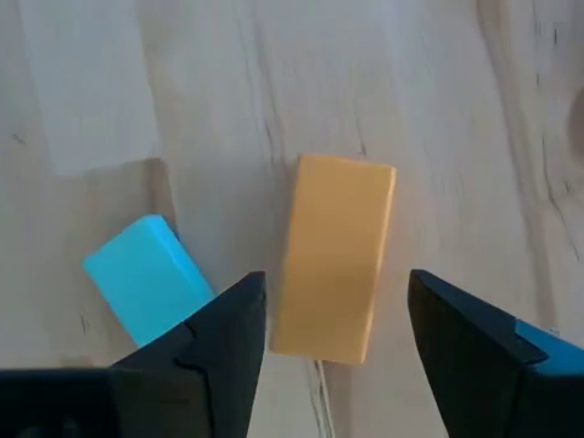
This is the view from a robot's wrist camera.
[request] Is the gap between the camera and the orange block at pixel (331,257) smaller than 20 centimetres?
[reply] Yep
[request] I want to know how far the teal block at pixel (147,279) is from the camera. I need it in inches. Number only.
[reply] 5.4
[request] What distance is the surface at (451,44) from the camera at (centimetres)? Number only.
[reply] 13.8
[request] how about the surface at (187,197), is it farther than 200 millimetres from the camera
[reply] Nope
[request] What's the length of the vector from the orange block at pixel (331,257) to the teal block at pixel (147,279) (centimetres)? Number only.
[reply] 6.5
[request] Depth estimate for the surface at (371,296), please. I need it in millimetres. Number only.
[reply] 115
